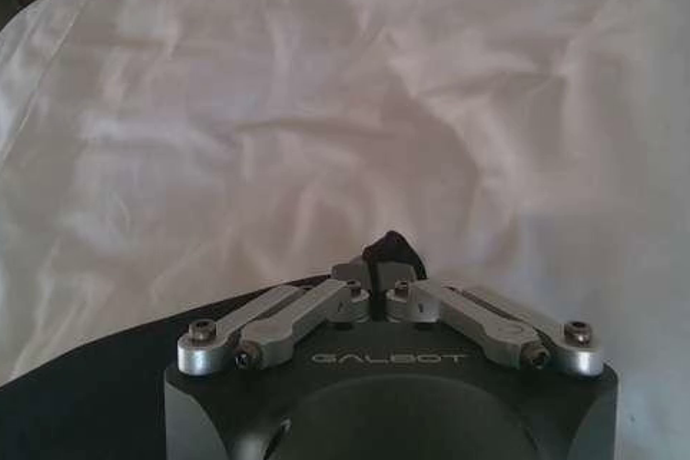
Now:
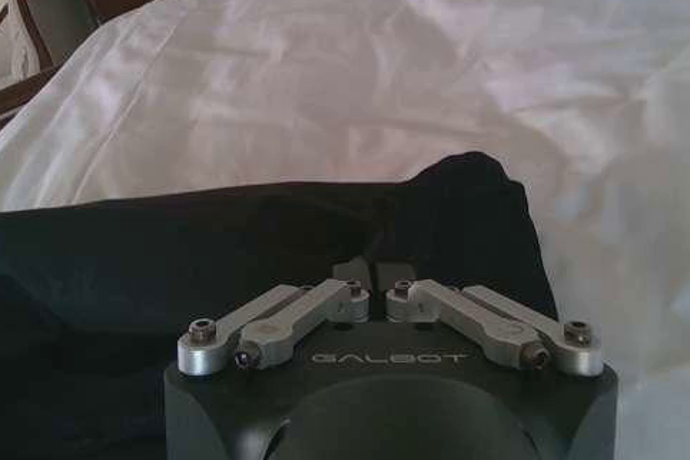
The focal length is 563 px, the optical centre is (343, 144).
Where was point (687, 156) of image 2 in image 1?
[616, 170]
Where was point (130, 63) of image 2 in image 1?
[29, 69]
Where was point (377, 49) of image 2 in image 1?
[273, 27]
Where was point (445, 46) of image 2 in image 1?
[347, 15]
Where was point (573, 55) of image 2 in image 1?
[484, 15]
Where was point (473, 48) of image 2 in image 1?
[375, 14]
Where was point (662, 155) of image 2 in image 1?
[585, 168]
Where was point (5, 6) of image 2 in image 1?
out of view
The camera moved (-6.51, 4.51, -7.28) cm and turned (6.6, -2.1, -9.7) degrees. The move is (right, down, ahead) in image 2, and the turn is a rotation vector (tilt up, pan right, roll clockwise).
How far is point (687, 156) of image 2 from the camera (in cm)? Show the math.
Match in image 1: (616, 170)
Lens distortion: small
Corrected for the turn = (616, 170) rotated by (-6.6, 2.1, 9.7) degrees = (633, 286)
Disparity in y = 286 - 156 = 130 px
Pixels from centre = 286 - 144 = 142 px
Depth = (focal length * move down - pixels from centre * move ahead) / disparity = (563 * 4.51 - 142 * (-7.28)) / 130 = (2539.13 - (-1033.76)) / 130 = 3572.89 / 130 = 27.5 cm
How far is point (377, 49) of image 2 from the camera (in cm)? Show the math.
Match in image 1: (273, 27)
Lens distortion: small
Corrected for the turn = (273, 27) rotated by (-6.6, 2.1, 9.7) degrees = (310, 85)
Disparity in x = 310 - 377 = -67 px
Pixels from centre = 310 - 343 = -33 px
Depth = (focal length * move right - pixels from centre * move ahead) / disparity = (563 * (-6.51) - (-33) * (-7.28)) / (-67) = (-3665.13 - 240.24) / (-67) = -3905.37 / (-67) = 58.3 cm
